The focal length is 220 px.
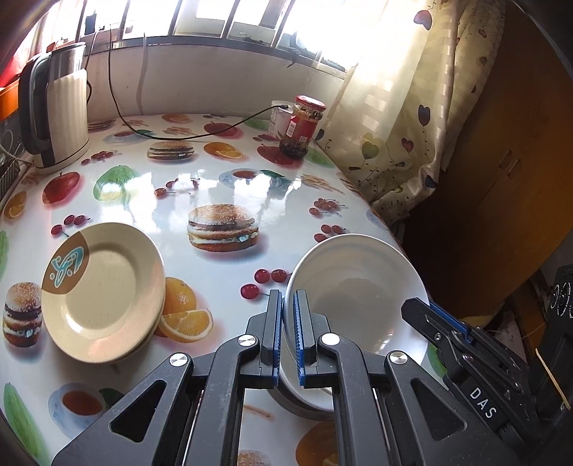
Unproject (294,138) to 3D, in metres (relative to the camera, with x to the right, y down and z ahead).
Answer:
(0.020, -0.217, 0.434)

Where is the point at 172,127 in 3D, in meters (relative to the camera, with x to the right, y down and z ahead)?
(-0.261, -0.262, 0.414)

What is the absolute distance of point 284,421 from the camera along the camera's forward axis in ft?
0.506

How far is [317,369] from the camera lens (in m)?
0.067

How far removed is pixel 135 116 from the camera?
413 mm

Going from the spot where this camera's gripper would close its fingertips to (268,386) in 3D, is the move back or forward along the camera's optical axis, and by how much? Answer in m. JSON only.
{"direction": "back", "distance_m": 0.064}

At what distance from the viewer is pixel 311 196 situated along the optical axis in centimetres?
38.9

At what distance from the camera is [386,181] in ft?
2.007

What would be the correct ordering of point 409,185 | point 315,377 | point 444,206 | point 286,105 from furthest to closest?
point 444,206
point 409,185
point 286,105
point 315,377

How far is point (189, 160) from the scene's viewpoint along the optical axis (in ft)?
1.152

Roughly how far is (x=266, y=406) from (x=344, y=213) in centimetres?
32.6

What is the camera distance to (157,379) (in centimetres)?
5.3

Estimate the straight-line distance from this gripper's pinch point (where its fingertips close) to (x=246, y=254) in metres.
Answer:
0.143

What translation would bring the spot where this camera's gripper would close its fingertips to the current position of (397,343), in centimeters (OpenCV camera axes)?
(8.5, 4.3, 0.8)

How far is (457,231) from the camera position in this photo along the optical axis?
0.763 m

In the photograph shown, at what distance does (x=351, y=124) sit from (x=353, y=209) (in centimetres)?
30.1

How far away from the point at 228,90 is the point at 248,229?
449mm

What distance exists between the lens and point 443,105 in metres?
0.370

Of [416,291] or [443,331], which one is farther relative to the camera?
[416,291]

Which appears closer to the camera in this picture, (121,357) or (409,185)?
(121,357)

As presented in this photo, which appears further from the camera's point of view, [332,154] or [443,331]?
[332,154]

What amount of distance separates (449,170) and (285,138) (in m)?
0.812

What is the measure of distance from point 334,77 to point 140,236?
0.691 metres

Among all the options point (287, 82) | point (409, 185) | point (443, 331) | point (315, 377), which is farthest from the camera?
point (409, 185)

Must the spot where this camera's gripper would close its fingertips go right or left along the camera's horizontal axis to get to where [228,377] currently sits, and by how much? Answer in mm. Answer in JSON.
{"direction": "left", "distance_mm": 18}

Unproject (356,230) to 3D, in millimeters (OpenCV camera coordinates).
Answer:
(122, -18, 365)

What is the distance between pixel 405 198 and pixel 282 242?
0.480m
